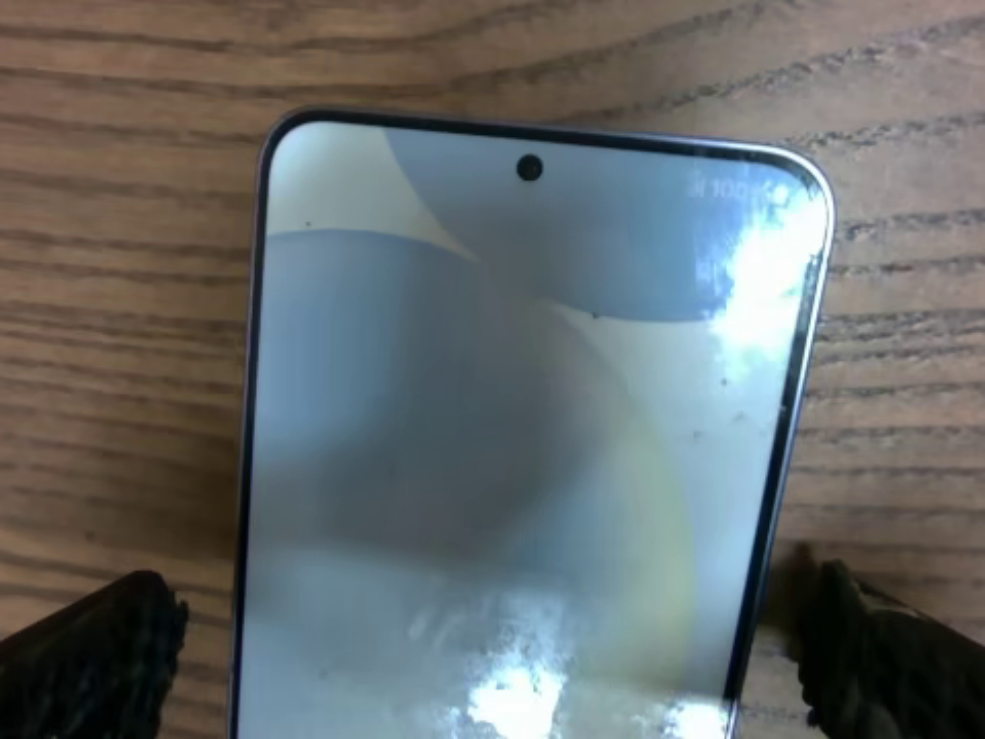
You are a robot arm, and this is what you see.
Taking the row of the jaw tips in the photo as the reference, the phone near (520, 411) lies above it.
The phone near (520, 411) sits 2.9 centimeters from the gripper's fingertips.
